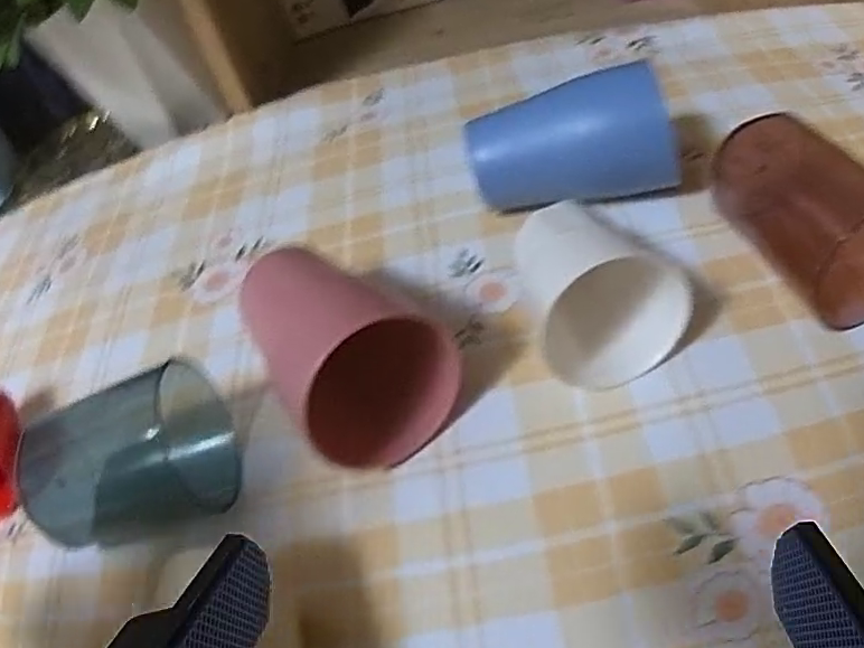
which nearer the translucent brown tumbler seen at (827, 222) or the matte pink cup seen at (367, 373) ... translucent brown tumbler
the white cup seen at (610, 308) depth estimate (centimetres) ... 30
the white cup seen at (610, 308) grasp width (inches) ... 3
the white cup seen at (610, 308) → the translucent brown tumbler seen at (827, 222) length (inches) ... 4
